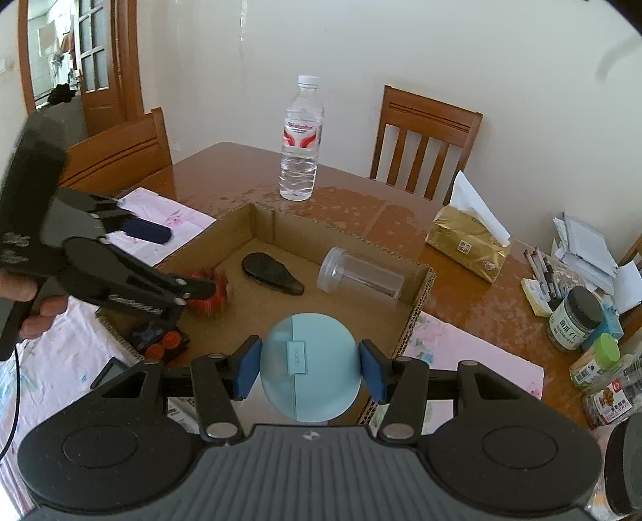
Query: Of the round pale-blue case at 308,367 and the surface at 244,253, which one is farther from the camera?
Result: surface at 244,253
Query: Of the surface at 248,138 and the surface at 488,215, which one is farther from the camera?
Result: surface at 248,138
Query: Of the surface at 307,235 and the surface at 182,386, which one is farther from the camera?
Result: surface at 307,235
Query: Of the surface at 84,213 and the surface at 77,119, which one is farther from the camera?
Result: surface at 77,119
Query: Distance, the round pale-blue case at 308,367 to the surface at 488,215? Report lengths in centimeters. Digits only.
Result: 35.4
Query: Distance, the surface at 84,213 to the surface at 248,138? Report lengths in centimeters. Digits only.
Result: 144.7
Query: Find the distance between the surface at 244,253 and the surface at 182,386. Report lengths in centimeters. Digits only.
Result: 31.4
